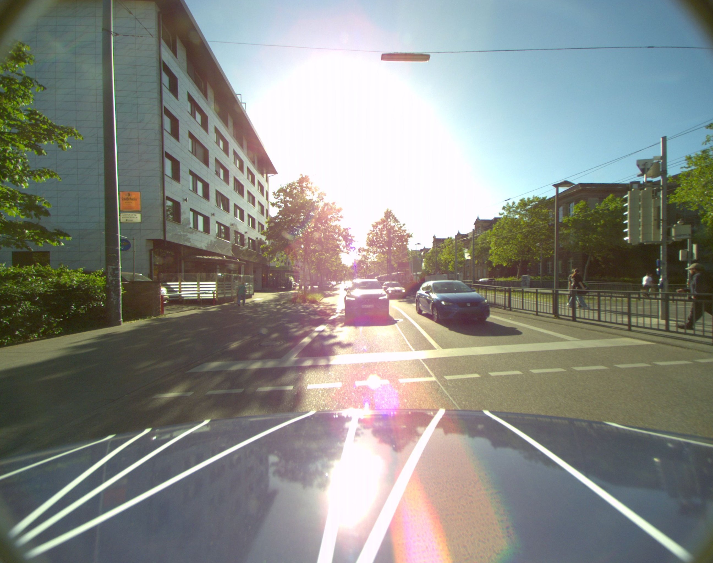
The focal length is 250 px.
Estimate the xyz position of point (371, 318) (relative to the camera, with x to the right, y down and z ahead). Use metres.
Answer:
(0.60, 1.54, 11.33)

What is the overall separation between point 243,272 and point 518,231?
41472 mm

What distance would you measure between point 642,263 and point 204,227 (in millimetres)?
55008

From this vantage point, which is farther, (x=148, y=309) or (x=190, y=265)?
(x=190, y=265)

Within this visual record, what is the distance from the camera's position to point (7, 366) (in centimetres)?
507

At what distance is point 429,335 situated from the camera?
7.40m

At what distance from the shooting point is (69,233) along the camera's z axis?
1578 centimetres

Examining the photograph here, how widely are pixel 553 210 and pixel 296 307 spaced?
4316cm

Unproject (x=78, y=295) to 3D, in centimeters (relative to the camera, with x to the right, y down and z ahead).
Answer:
(-903, 37, 810)

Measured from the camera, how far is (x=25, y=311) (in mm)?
6669

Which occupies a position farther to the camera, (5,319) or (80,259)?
(80,259)

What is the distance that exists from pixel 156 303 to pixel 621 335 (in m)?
16.4

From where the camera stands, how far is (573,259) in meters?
43.5

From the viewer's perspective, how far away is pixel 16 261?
51.7 feet

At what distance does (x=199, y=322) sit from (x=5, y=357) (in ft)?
16.2

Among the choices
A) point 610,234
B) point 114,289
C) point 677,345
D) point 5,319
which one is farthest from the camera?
point 610,234

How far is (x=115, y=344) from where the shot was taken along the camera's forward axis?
6727 mm

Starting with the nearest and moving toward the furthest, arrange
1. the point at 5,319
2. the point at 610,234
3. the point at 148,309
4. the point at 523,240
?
1. the point at 5,319
2. the point at 148,309
3. the point at 610,234
4. the point at 523,240

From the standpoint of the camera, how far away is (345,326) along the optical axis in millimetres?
9178

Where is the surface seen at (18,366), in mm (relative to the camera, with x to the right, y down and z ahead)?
(-6860, 1655, 5062)

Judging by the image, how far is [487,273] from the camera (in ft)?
228

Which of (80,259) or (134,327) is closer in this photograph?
(134,327)

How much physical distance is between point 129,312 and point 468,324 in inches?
538
